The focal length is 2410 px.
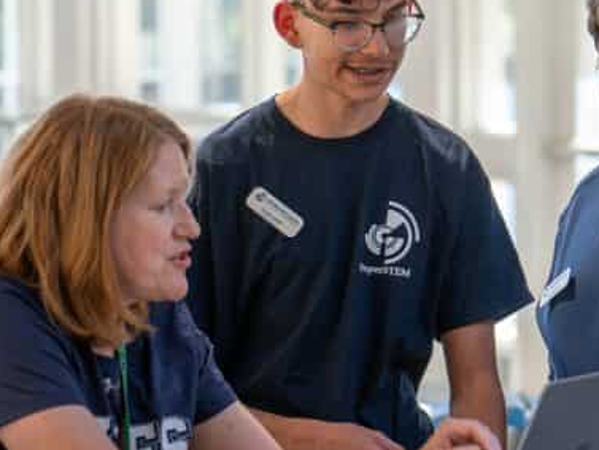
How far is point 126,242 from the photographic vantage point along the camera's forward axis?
2.96 metres

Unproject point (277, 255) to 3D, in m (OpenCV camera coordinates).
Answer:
(-0.03, 0.05, 3.69)

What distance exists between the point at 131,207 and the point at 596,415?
0.62 meters

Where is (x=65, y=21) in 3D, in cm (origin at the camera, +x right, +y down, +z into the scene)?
(-154, -135, 1611)

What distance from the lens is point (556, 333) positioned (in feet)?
11.7

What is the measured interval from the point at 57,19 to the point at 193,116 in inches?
58.5

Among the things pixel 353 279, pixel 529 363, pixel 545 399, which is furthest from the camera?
pixel 529 363

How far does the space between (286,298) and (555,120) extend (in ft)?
28.6

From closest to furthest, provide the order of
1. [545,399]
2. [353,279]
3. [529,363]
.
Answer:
1. [545,399]
2. [353,279]
3. [529,363]

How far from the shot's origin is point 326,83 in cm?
363

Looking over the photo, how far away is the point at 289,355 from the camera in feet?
12.1

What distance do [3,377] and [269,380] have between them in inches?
35.3

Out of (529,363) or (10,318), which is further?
(529,363)

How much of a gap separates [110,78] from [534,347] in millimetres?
4764

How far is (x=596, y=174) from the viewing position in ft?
12.1

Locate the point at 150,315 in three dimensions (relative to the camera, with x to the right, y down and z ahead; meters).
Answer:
(-0.19, 0.12, 3.14)

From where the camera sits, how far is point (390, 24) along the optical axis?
3.55 metres

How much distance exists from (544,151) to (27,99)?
18.9 ft

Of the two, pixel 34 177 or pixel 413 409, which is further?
pixel 413 409

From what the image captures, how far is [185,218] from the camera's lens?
302cm

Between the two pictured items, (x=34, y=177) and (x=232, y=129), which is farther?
(x=232, y=129)

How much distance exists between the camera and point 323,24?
140 inches

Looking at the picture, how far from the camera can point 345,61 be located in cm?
356
